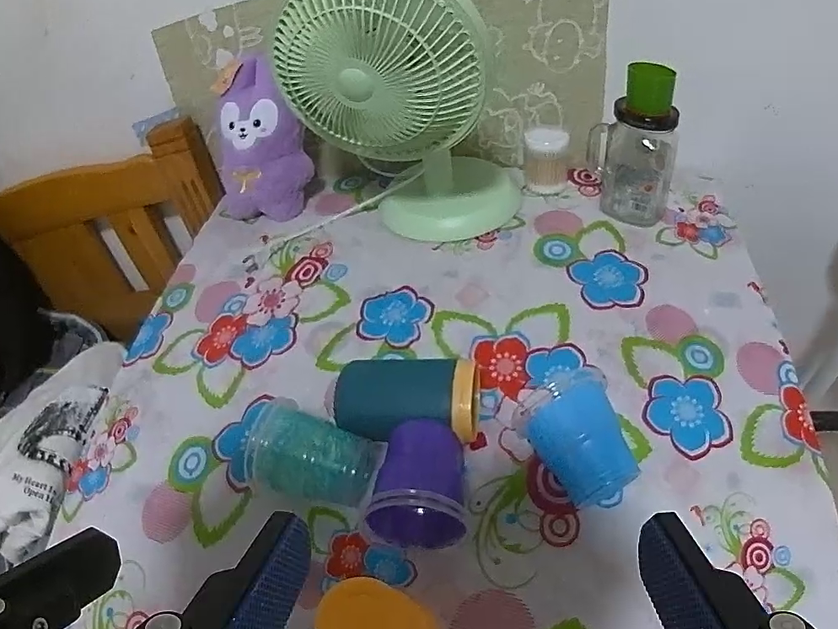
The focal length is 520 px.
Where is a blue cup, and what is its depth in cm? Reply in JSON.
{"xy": [568, 421], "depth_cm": 35.0}
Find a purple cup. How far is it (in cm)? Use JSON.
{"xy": [409, 470], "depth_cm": 32.7}
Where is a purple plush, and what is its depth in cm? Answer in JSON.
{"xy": [264, 163], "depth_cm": 56.9}
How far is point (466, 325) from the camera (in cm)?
49.1
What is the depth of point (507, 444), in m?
0.410
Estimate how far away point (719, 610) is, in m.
0.079
